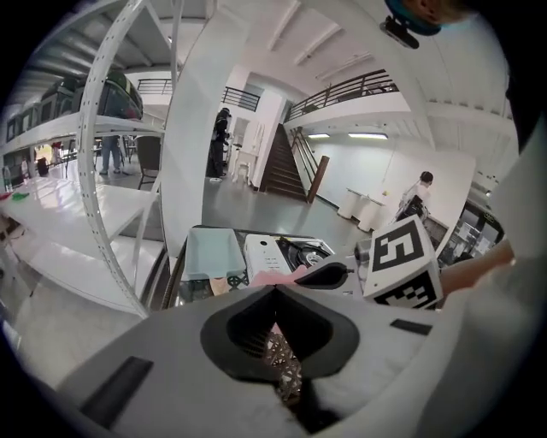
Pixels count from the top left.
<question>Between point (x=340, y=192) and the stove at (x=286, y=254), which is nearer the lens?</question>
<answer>The nearer one is the stove at (x=286, y=254).</answer>
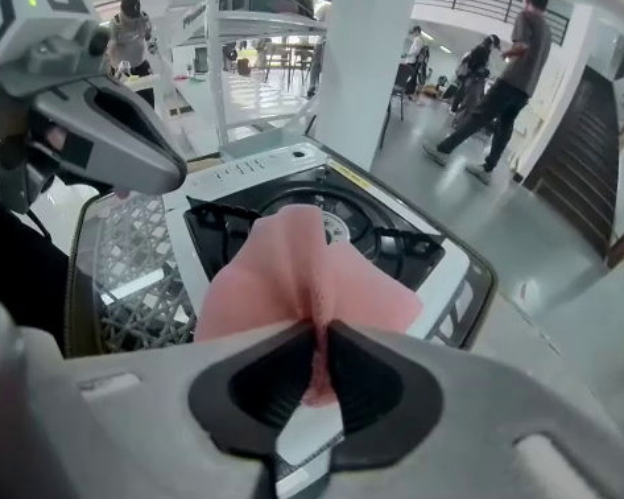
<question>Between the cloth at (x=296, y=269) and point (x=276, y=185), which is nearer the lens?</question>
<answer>The nearer one is the cloth at (x=296, y=269).</answer>
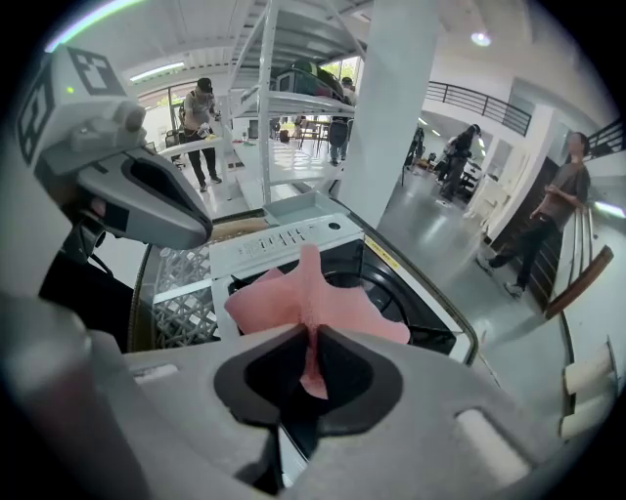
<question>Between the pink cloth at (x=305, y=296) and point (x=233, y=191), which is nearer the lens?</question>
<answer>The nearer one is the pink cloth at (x=305, y=296).</answer>
